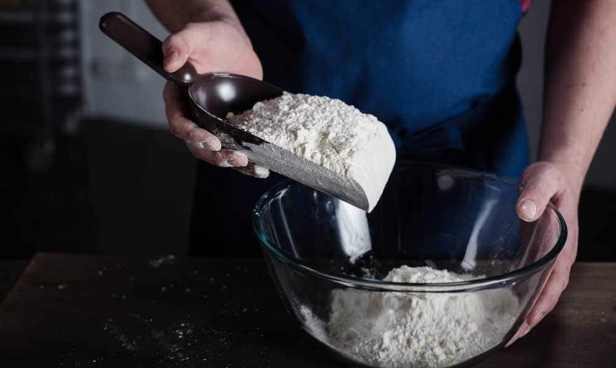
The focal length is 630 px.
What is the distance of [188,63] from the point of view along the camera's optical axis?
71cm

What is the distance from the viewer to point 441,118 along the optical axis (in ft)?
2.97

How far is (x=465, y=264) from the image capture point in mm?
764

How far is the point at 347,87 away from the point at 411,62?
95 millimetres

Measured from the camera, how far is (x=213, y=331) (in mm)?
679

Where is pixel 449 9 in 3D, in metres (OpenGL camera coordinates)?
(0.19, 0.24, -0.85)

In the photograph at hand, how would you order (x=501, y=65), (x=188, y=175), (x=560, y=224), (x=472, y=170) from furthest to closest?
(x=188, y=175)
(x=501, y=65)
(x=472, y=170)
(x=560, y=224)

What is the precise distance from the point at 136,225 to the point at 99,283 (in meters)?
1.41

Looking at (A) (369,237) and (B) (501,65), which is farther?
(B) (501,65)

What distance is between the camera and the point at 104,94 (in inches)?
118

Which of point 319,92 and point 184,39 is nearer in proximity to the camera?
point 184,39

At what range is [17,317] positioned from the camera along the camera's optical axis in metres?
0.69

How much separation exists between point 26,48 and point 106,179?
73cm

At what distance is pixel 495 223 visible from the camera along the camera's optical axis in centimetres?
75

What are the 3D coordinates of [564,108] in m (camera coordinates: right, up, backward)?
(0.35, 0.10, -0.86)

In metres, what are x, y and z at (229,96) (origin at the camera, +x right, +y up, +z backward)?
(-0.09, 0.10, -0.75)

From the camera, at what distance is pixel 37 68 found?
104 inches

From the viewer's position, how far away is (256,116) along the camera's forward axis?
0.68 metres

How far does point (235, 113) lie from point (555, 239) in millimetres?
382

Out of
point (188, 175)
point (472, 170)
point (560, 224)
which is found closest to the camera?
point (560, 224)

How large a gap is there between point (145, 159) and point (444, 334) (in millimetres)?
2249

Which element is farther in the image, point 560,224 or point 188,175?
point 188,175

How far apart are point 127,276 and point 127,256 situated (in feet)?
0.18
